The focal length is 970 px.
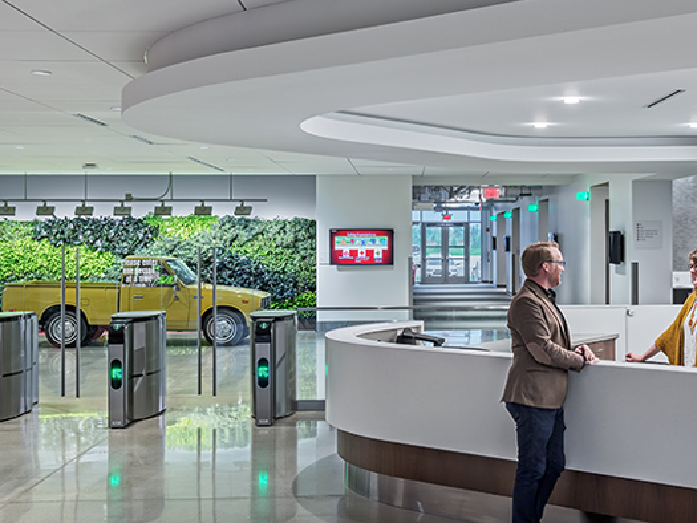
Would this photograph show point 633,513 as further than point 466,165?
No

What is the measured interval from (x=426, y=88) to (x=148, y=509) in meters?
2.94

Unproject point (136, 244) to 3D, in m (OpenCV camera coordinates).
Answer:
(-3.76, -0.29, 18.20)

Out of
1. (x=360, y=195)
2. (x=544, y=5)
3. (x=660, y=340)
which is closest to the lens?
(x=544, y=5)

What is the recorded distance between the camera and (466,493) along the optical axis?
540 cm

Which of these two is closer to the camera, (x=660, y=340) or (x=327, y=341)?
(x=660, y=340)

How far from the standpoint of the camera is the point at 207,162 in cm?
1436

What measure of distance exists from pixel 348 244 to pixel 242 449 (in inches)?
354

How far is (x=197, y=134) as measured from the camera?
7382mm

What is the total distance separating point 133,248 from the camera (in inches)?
717

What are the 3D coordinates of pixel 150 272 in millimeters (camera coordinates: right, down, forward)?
(-2881, 174, 14937)

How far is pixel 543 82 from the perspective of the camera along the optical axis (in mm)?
4844

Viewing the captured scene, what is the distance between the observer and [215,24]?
17.0 feet

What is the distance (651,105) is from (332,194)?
937 cm

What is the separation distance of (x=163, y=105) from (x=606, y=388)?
306cm

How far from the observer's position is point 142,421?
9018 millimetres

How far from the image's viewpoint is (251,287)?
17870mm

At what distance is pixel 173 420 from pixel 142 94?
157 inches

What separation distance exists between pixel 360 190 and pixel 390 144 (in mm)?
7732

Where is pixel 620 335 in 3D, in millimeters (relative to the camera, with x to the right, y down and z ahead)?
(2741, 743, 9549)

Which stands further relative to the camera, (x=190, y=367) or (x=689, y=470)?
(x=190, y=367)

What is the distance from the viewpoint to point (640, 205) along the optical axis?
43.7 ft

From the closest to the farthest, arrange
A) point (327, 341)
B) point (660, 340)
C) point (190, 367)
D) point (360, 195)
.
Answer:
point (660, 340) → point (327, 341) → point (190, 367) → point (360, 195)
